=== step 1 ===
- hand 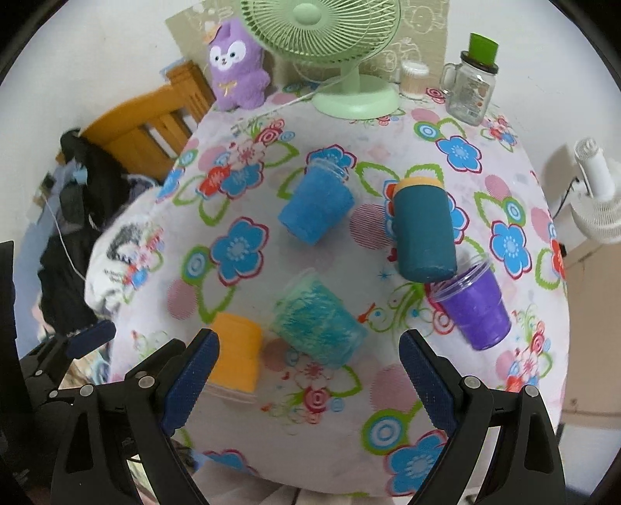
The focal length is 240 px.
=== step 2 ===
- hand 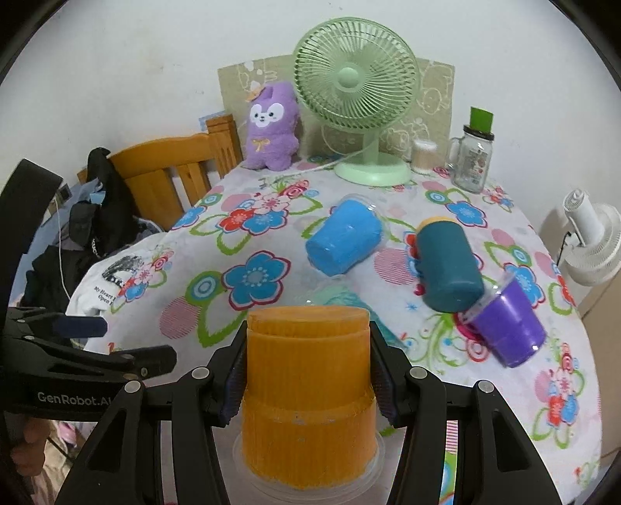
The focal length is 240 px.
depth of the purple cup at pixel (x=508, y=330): 14.9 cm.
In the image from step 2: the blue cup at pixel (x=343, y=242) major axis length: 8.9 cm.
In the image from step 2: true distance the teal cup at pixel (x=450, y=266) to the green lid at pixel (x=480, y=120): 36.5 cm.
